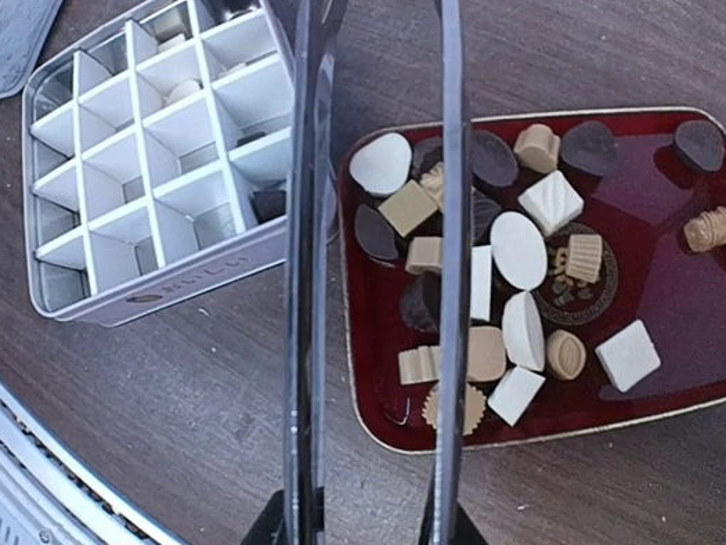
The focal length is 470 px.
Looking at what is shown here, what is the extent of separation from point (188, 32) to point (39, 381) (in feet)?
0.867

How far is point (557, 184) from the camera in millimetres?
227

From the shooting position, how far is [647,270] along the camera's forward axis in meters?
0.228

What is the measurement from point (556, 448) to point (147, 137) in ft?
0.913

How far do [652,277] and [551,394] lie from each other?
0.087 m

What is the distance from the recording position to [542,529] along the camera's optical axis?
0.708 ft

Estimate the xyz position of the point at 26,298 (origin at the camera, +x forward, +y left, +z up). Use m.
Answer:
(0.286, 0.248, -0.021)

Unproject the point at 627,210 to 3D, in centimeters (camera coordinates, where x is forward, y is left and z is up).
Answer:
(23.5, -14.9, 3.4)

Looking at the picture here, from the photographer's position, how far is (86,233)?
22.6cm

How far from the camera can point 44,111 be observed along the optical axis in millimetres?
264

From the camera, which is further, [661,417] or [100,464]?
[100,464]

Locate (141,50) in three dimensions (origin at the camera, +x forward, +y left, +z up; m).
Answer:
(0.251, 0.140, 0.140)

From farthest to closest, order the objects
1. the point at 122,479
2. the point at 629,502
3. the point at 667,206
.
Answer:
the point at 122,479, the point at 667,206, the point at 629,502

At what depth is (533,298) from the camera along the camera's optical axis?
234 millimetres

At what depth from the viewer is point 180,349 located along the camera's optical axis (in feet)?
0.858

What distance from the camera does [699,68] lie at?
24.3cm

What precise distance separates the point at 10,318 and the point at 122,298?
6.15 inches

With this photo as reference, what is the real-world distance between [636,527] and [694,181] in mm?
204

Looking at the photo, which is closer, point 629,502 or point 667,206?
point 629,502

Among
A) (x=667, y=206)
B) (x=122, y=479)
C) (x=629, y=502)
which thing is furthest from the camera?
(x=122, y=479)

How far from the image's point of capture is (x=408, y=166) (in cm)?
23.7

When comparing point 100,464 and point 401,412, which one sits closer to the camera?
point 401,412
